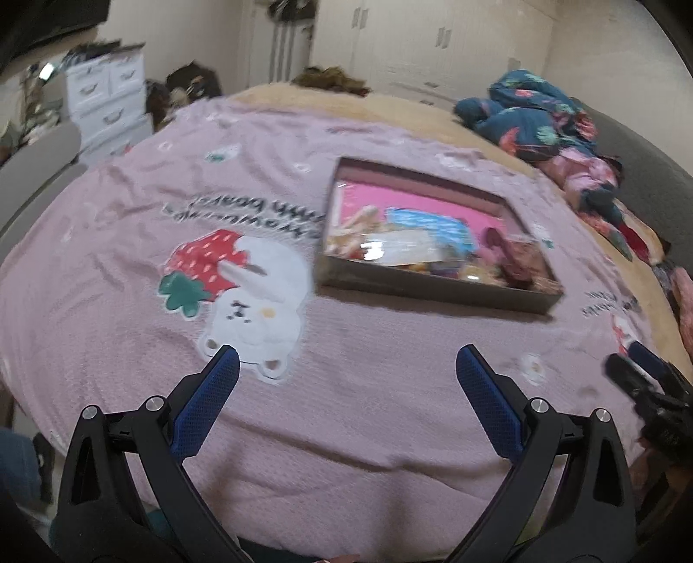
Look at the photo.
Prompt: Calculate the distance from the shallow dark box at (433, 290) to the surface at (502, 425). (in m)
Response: The distance from the shallow dark box at (433, 290) to the surface at (502, 425) is 0.189 m.

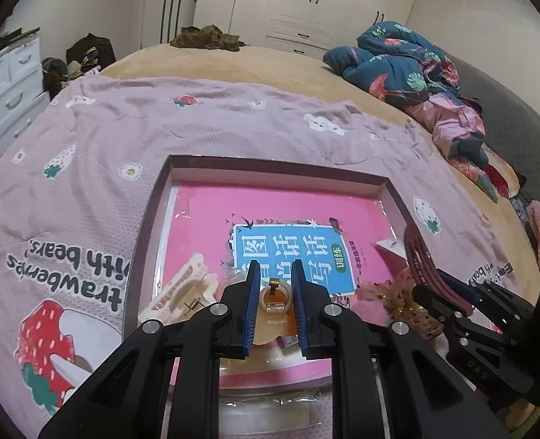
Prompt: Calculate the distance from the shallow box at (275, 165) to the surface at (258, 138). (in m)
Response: The distance from the shallow box at (275, 165) to the surface at (258, 138) is 0.095 m.

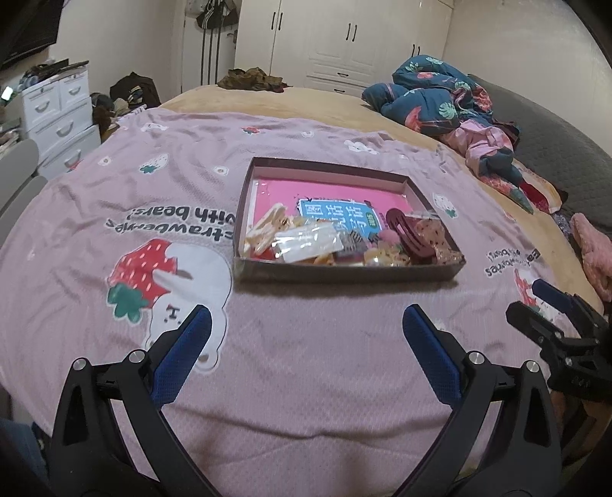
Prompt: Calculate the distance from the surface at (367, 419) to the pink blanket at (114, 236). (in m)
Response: The distance from the surface at (367, 419) to the pink blanket at (114, 236) is 0.368 m.

